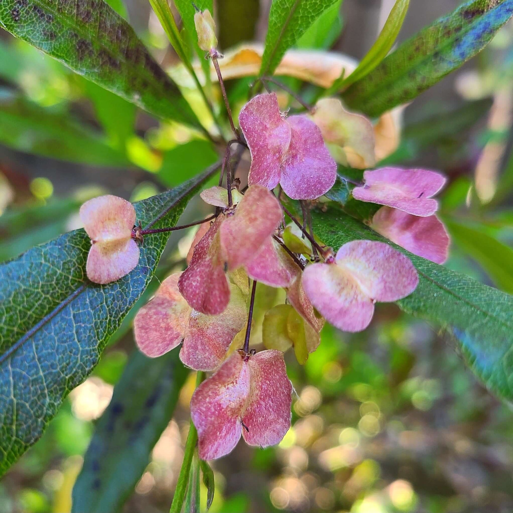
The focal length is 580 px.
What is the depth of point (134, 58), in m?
0.119
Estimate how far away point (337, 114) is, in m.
0.122
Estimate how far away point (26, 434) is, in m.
0.093
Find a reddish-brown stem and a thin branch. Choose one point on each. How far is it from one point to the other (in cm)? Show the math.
Reddish-brown stem: at (224, 97), depth ≈ 10.4 cm
Thin branch: at (170, 228), depth ≈ 10.3 cm
Gap across the image ≈ 2.6 cm
Depth gap = 10.4 - 10.3 = 0.1 cm
Straight-line distance = √(gap across the image² + depth gap²) = √(2.6² + 0.1²) = 2.6 cm
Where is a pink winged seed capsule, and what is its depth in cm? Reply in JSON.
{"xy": [237, 253], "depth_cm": 8.5}
